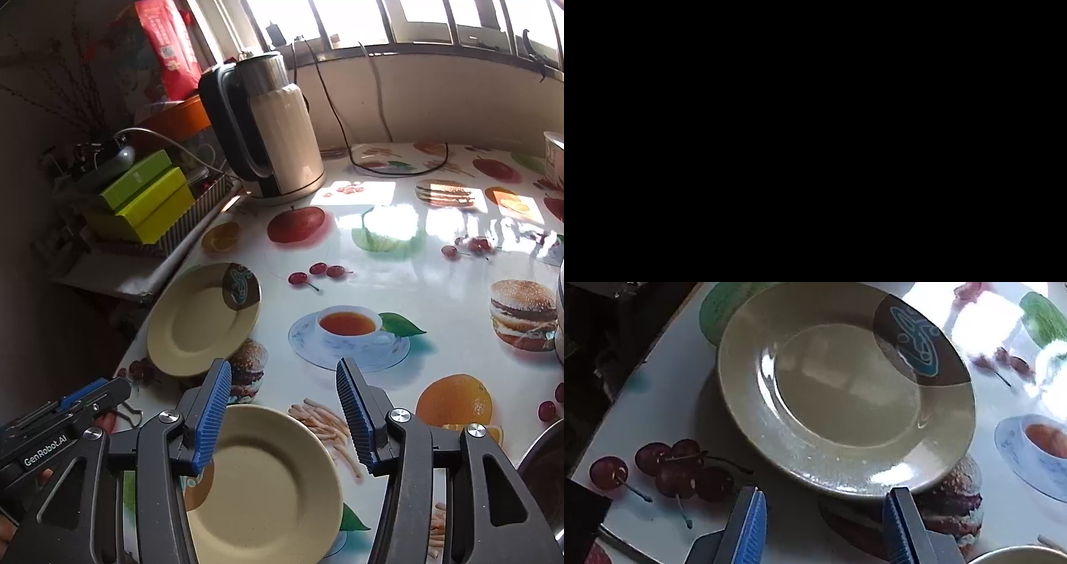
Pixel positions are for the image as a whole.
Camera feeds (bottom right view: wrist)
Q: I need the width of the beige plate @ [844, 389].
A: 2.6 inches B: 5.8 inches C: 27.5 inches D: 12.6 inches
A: B
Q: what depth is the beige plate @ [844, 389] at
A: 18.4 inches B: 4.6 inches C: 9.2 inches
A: C
